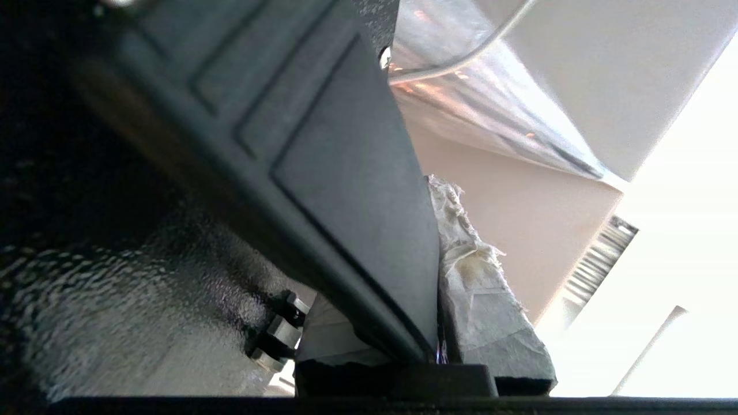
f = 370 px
is the spot at (621, 159) closer than 40 inches to the camera
Answer:
Yes
is the spot at (673, 79) closer than 12 inches to the camera
Answer:
No
is the spot at (549, 252) closer than 40 inches to the camera
Answer:
Yes
is the spot at (634, 162) closer than 8 inches to the camera
Answer:
No
is the spot at (567, 238) closer than 9 inches to the camera
Answer:
No
is the spot at (652, 118) closer than 8 inches to the camera
Answer:
No
Estimate the distance that separates the spot at (549, 252) and the spot at (567, 238). (in inches)
Answer:
1.0
